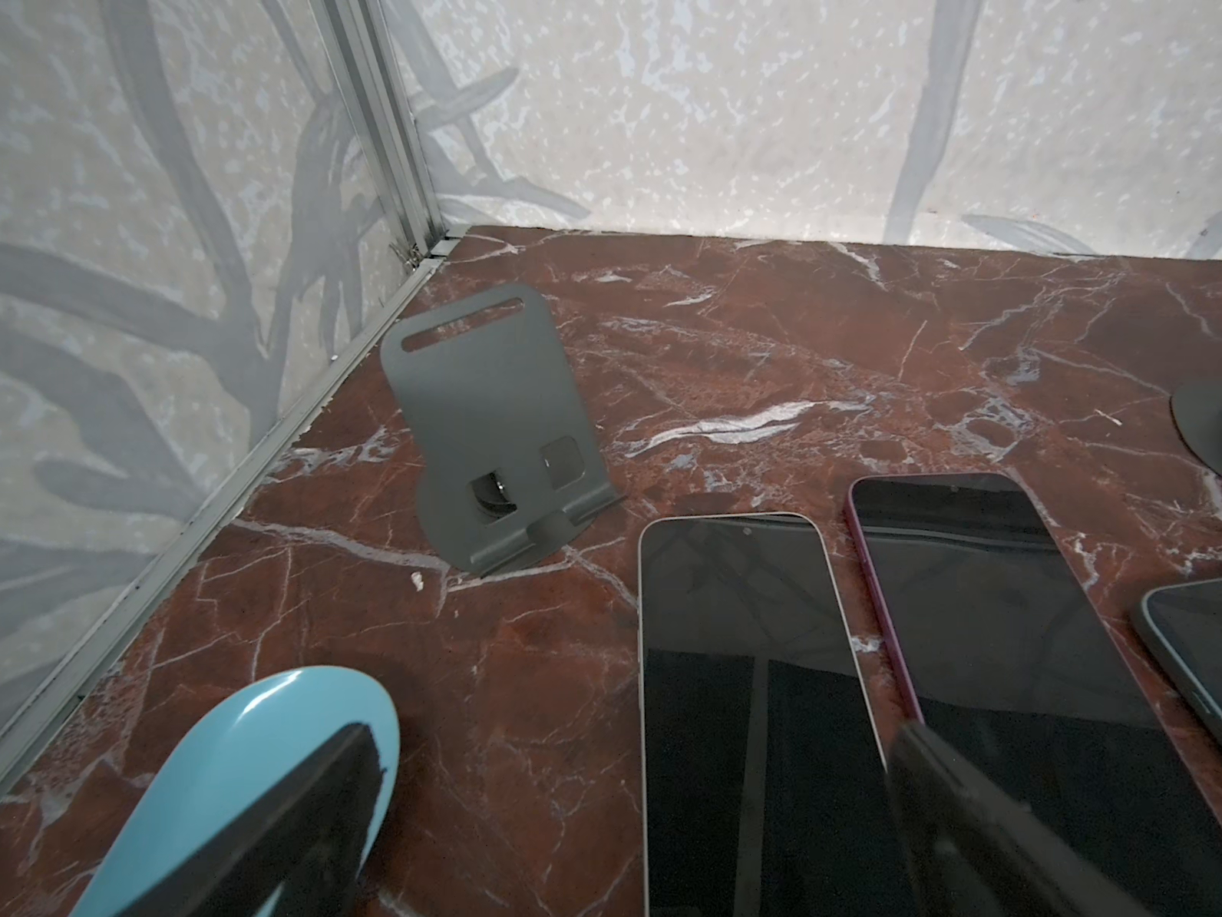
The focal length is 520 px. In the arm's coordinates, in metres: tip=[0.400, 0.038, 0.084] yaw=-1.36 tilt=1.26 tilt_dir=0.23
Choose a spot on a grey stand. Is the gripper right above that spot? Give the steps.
Grey stand: at (486, 423)
Going straight down, the gripper lands at: (644, 845)
Offset right in the image ≈ -0.050 m
Offset up in the image ≈ 0.105 m
Image right, in the arm's axes = (cos(yaw), sin(yaw)) = (cos(-1.36), sin(-1.36)) = (0.209, -0.978)
Image up, in the arm's axes = (-sin(yaw), cos(yaw)) = (0.978, 0.209)
Move = offset right × image right + offset up × image up = -0.050 × (0.209, -0.978) + 0.105 × (0.978, 0.209) = (0.092, 0.071) m
Target = tip + move = (0.400, 0.038) + (0.092, 0.071) = (0.492, 0.109) m
Length of the move = √(0.092² + 0.071²) = 0.116 m
Lined up (within 0.02 m)? 0.116 ≥ 0.02, so no
